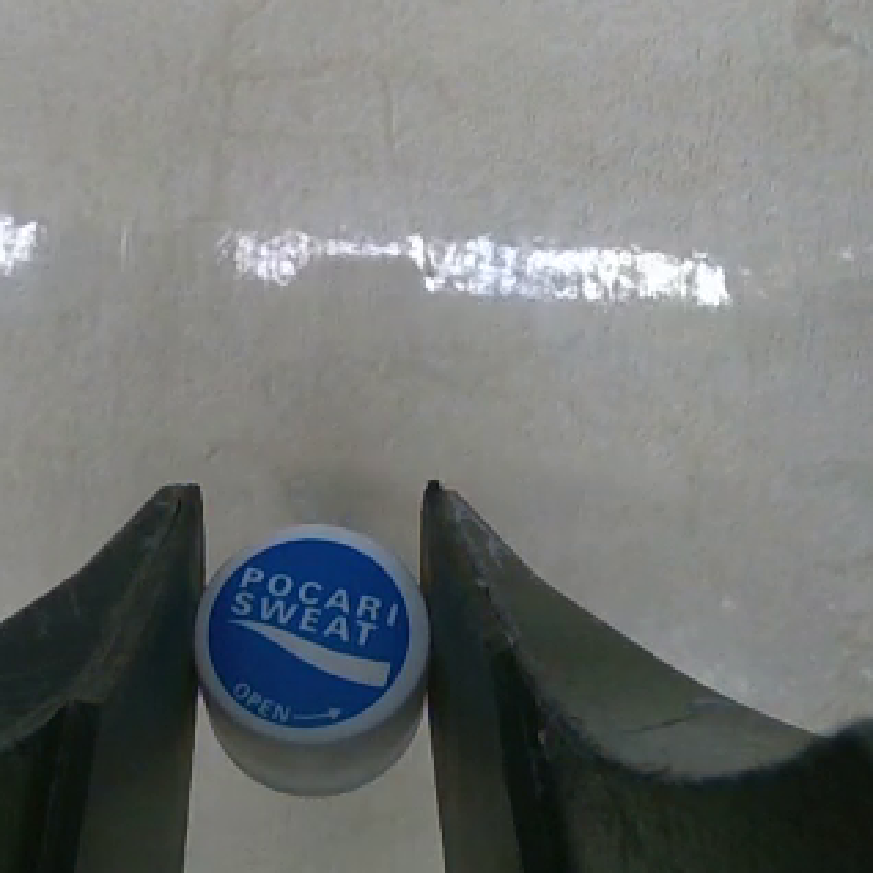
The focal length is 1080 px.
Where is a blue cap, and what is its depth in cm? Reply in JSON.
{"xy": [308, 635], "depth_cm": 12.9}
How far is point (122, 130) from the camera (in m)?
0.181
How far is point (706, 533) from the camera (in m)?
0.183
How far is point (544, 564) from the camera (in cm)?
18.4
